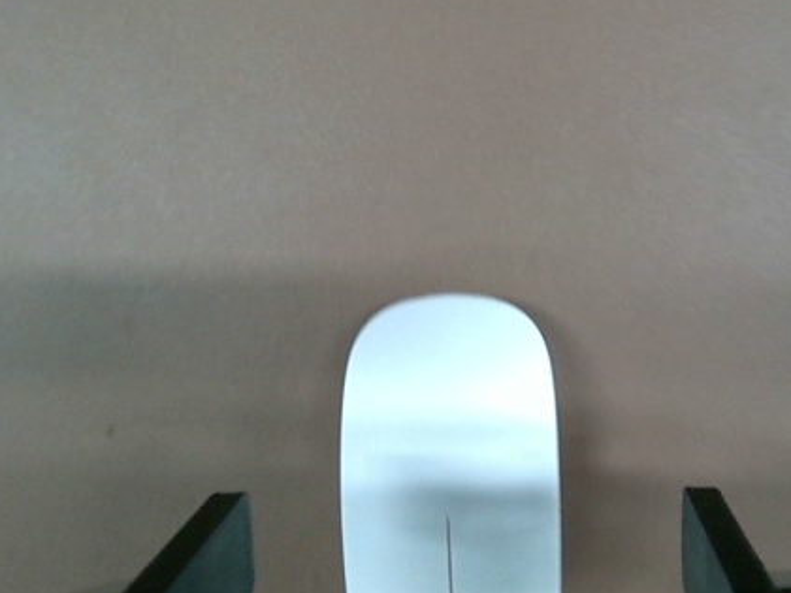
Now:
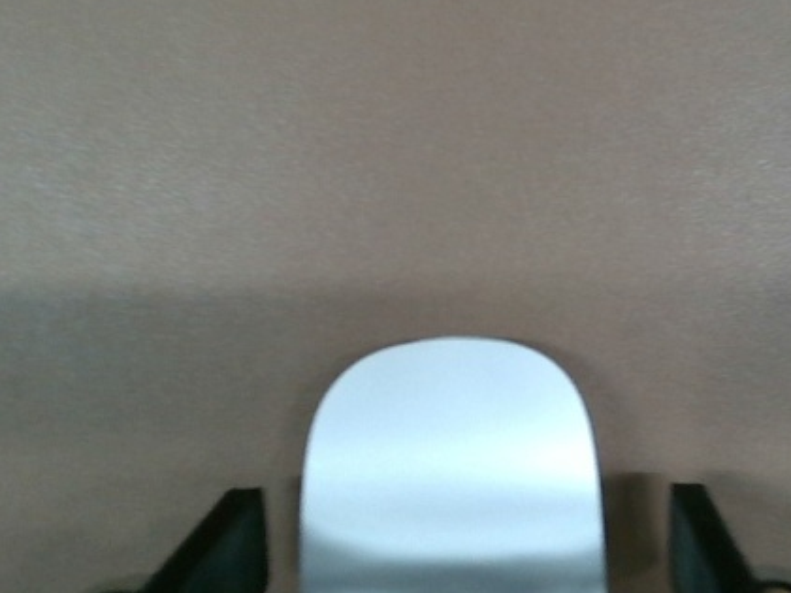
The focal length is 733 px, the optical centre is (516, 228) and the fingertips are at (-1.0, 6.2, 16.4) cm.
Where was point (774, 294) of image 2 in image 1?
[697, 270]
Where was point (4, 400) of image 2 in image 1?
[119, 337]
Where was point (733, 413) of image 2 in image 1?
[665, 364]
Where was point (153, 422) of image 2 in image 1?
[227, 358]
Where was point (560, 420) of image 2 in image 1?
[531, 362]
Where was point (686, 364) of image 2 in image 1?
[630, 322]
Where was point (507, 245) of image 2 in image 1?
[493, 226]
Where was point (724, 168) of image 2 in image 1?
[659, 172]
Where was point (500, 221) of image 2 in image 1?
[487, 207]
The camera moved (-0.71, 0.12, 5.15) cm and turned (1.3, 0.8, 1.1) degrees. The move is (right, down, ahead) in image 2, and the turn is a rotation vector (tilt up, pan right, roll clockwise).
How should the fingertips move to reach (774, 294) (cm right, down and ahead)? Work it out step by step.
In image 1: (697, 270)
Lens distortion: small
Corrected for the turn = (697, 270) rotated by (-1.3, -0.8, -1.1) degrees = (687, 283)
Disparity in x = 687 - 774 = -87 px
Pixels from centre = 687 - 516 = 171 px
Depth = (focal length * move right - pixels from centre * move ahead) / disparity = (733 * (-0.71) - 171 * 5.15) / (-87) = (-520.43 - 880.65) / (-87) = -1401.08 / (-87) = 16.1 cm
Right of the camera = (x - centre x) * depth / focal length = (774 - 516) * 16.1 / 733 = 5.7 cm
Down from the camera = (y - centre y) * depth / focal length = (294 - 228) * 16.1 / 733 = 1.4 cm
Offset = (right, down, depth) - fingertips = (5.7, 1.4, 16.1) - (-1.0, 6.2, 16.4) = (6.7, -4.8, -0.3) cm
Between the fingers? no
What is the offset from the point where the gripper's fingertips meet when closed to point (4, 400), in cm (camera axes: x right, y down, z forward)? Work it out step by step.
In image 1: (119, 337)
Lens distortion: small
Corrected for the turn = (119, 337) rotated by (-1.3, -0.8, -1.1) degrees = (106, 363)
Disparity in x = 106 - 4 = 102 px
Pixels from centre = 106 - 516 = -410 px
Depth = (focal length * move right - pixels from centre * move ahead) / disparity = (733 * (-0.71) - (-410) * 5.15) / 102 = (-520.43 - (-2111.5)) / 102 = 1591.07 / 102 = 15.6 cm
Right of the camera = (x - centre x) * depth / focal length = (4 - 516) * 15.6 / 733 = -10.9 cm
Down from the camera = (y - centre y) * depth / focal length = (400 - 228) * 15.6 / 733 = 3.7 cm
Offset = (right, down, depth) - fingertips = (-10.9, 3.7, 15.6) - (-1.0, 6.2, 16.4) = (-9.9, -2.5, -0.8) cm
Between the fingers? no
